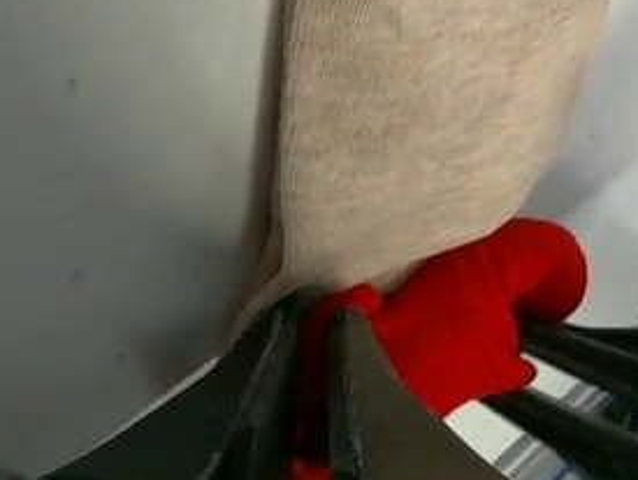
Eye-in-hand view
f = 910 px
Tell me the distance from the viewpoint to pixel [240, 142]. Report lengths in cm. Roughly is fine.
13 cm
Tell me the distance from the viewpoint to pixel [61, 244]. Report lengths in cm. Roughly is fine.
11 cm
Tell me the distance from the viewpoint to pixel [632, 17]. Report lengths in cm. Roughly is fine.
21 cm
Tell me the distance from the viewpoint to pixel [539, 52]. Report lengths in cm. Roughly is fine.
16 cm
Tell me the distance from the viewpoint to pixel [184, 453]. Report lengths in cm. Roughly is fine.
9 cm
